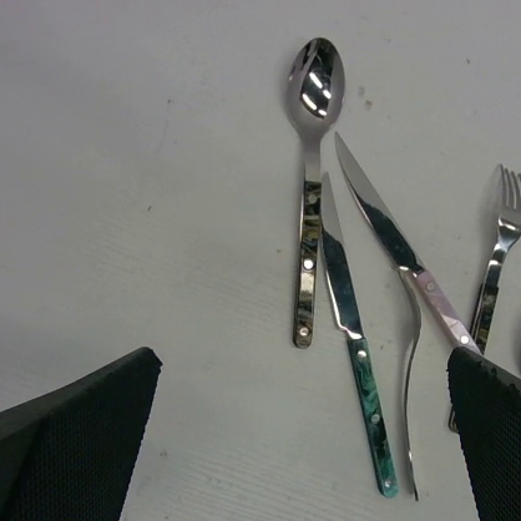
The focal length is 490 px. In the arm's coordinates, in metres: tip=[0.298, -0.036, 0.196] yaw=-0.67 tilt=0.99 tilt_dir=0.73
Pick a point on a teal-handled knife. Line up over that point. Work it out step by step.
Teal-handled knife: pixel (338, 277)
Going straight down, the gripper lands at: (237, 372)
Gap right in the picture ~ 0.069 m
Gap up in the picture ~ 0.066 m
Picture right, in the arm's axes = (cos(yaw), sin(yaw)) = (cos(-0.67), sin(-0.67)) = (0.784, -0.621)
Picture up, in the arm's axes = (-sin(yaw), cos(yaw)) = (0.621, 0.784)
Move = gap right * picture right + gap up * picture up = 0.069 * (0.784, -0.621) + 0.066 * (0.621, 0.784) = (0.095, 0.009) m
New position = tip + move = (0.298, -0.036) + (0.095, 0.009) = (0.393, -0.027) m
Length of the move = sqrt(0.095**2 + 0.009**2) = 0.095 m
Lined up already (within 0.02 m)? 0.095 >= 0.02, so no
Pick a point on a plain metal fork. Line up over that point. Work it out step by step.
Plain metal fork: pixel (512, 215)
Going straight down, the gripper lands at: (237, 372)
Gap right in the picture ~ 0.202 m
Gap up in the picture ~ 0.118 m
Picture right, in the arm's axes = (cos(yaw), sin(yaw)) = (cos(-0.67), sin(-0.67)) = (0.784, -0.621)
Picture up, in the arm's axes = (-sin(yaw), cos(yaw)) = (0.621, 0.784)
Move = gap right * picture right + gap up * picture up = 0.202 * (0.784, -0.621) + 0.118 * (0.621, 0.784) = (0.232, -0.033) m
New position = tip + move = (0.298, -0.036) + (0.232, -0.033) = (0.530, -0.069) m
Length of the move = sqrt(0.232**2 + (-0.033)**2) = 0.234 m
Lined up already (within 0.02 m)? 0.234 >= 0.02, so no
